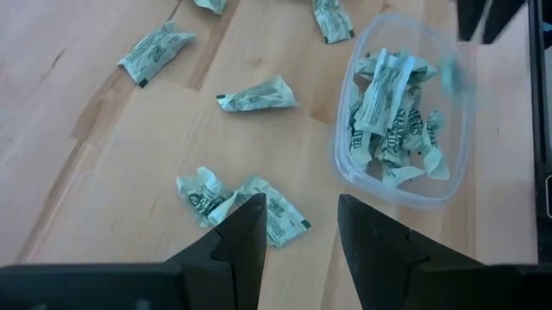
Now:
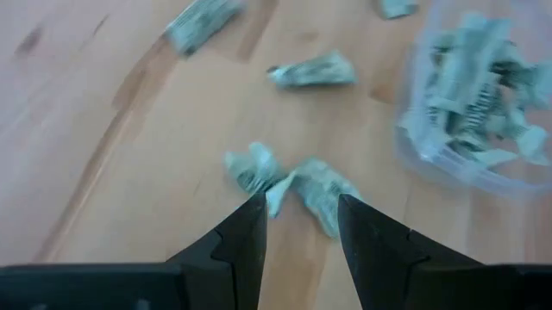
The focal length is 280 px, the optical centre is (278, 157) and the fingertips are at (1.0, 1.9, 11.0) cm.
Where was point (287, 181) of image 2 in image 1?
[231, 200]
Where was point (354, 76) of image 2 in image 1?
[294, 100]
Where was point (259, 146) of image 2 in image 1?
[206, 170]
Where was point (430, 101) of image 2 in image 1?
[355, 125]
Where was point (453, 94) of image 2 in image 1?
[372, 119]
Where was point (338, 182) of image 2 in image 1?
[276, 198]
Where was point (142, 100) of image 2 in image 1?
[101, 129]
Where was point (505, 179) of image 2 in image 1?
[410, 194]
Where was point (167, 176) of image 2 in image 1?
[124, 200]
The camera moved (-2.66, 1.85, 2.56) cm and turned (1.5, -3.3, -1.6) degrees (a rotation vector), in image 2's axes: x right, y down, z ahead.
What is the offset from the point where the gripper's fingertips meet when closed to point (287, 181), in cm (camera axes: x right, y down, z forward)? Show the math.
In image 1: (231, 200)
Lens distortion: small
Corrected for the turn = (231, 200) rotated by (-1.5, 3.3, 1.6) degrees = (246, 206)
Parallax in x = 246 - 287 = -41 px
Pixels from centre = 246 - 278 = -32 px
Depth = (focal length * move right - pixels from centre * move ahead) / parallax = (280 * (-2.66) - (-32) * 2.56) / (-41) = (-744.8 - (-81.92)) / (-41) = -662.88 / (-41) = 16.2 cm
Right of the camera = (x - centre x) * depth / focal length = (287 - 278) * 16.2 / 280 = 0.5 cm
Down from the camera = (y - centre y) * depth / focal length = (181 - 157) * 16.2 / 280 = 1.4 cm
From the fingertips = (right, down, depth) - fingertips = (0.5, 1.4, 16.2) - (1.0, 1.9, 11.0) = (-0.5, -0.5, 5.2) cm
Between the fingers? no
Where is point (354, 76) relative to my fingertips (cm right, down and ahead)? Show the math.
In image 1: (294, 100)
Lens distortion: small
Corrected for the turn = (294, 100) rotated by (-1.5, 3.3, 1.6) degrees = (312, 108)
Parallax in x = 312 - 354 = -42 px
Pixels from centre = 312 - 278 = 34 px
Depth = (focal length * move right - pixels from centre * move ahead) / parallax = (280 * (-2.66) - 34 * 2.56) / (-42) = (-744.8 - 87.04) / (-42) = -831.84 / (-42) = 19.8 cm
Right of the camera = (x - centre x) * depth / focal length = (354 - 278) * 19.8 / 280 = 5.4 cm
Down from the camera = (y - centre y) * depth / focal length = (76 - 157) * 19.8 / 280 = -5.7 cm
From the fingertips = (right, down, depth) - fingertips = (5.4, -5.7, 19.8) - (1.0, 1.9, 11.0) = (4.4, -7.6, 8.8) cm
Between the fingers? no
